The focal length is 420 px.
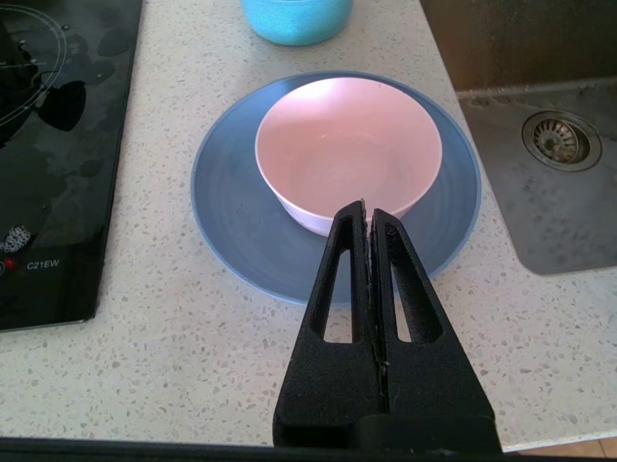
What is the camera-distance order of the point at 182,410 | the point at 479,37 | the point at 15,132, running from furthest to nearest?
the point at 479,37, the point at 15,132, the point at 182,410

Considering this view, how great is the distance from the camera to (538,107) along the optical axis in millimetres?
614

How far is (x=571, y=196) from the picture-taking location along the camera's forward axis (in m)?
0.54

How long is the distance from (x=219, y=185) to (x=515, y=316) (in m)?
0.21

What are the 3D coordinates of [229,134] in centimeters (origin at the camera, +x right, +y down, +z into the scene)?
(-5.5, -6.9, 29.7)

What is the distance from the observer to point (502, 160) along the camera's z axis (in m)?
0.57

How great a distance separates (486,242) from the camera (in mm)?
289

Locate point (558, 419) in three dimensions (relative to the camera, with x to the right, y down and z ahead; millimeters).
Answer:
(141, 107, 226)

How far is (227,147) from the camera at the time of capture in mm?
293

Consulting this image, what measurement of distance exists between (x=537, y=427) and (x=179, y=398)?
201mm

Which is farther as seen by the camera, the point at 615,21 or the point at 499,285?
the point at 615,21

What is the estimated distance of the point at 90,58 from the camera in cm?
35.6

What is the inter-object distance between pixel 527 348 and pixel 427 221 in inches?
3.92

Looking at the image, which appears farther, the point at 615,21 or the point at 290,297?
the point at 615,21

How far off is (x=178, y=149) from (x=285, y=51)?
0.455 ft

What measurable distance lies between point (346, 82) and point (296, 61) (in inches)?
3.92

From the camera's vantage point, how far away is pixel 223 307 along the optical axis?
0.26 meters

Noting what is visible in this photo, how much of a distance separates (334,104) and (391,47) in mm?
127

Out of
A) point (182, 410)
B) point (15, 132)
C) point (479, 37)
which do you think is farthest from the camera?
point (479, 37)

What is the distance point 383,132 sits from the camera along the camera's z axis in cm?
29.7

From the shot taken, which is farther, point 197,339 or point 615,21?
point 615,21

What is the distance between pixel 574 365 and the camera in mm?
241

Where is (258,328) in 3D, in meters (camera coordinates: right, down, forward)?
(-0.030, 0.059, 0.251)
